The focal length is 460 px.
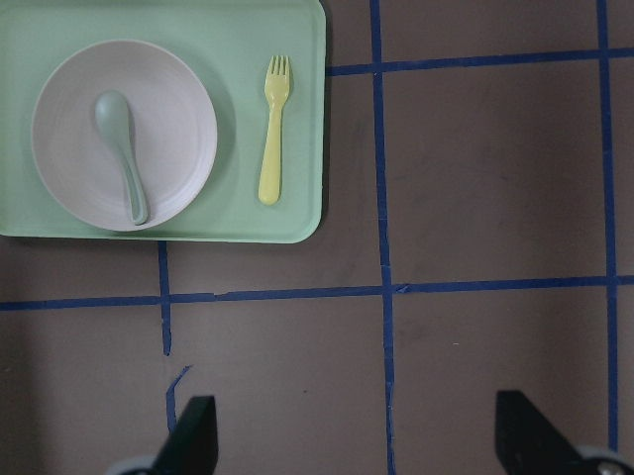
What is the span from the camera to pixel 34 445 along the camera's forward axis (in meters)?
0.526

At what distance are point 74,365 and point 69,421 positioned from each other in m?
0.065

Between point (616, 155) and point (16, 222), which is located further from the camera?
point (16, 222)

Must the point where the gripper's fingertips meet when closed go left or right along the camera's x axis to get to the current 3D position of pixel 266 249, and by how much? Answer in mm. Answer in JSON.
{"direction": "left", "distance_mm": 68}

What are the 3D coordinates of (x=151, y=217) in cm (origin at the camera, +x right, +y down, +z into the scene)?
(-18.2, -2.4, 50.1)

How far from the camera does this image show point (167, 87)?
1.628 ft

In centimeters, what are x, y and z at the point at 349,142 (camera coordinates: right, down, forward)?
(3.3, -10.3, 49.2)

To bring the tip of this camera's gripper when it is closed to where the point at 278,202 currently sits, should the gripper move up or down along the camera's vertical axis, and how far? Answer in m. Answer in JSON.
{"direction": "up", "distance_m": 0.097}

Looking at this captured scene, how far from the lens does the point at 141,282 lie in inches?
20.10

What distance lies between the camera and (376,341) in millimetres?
502

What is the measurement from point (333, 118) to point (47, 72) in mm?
319

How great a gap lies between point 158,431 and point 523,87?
548 millimetres

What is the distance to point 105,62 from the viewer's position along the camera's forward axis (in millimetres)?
489

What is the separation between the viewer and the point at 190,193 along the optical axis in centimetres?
48.7

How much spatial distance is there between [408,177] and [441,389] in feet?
0.765

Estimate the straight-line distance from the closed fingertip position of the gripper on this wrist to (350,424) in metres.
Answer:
0.378

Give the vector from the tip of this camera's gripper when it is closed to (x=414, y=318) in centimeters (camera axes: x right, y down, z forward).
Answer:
(9.2, 2.8, 33.8)

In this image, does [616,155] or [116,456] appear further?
[116,456]

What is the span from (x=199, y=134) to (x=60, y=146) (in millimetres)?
151

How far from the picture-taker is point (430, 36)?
1.582 ft

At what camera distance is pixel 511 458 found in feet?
0.440

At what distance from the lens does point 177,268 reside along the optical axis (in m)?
0.508

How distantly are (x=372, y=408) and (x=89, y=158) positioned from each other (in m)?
0.415

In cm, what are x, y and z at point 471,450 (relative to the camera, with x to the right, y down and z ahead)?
(16.8, 23.3, 50.4)
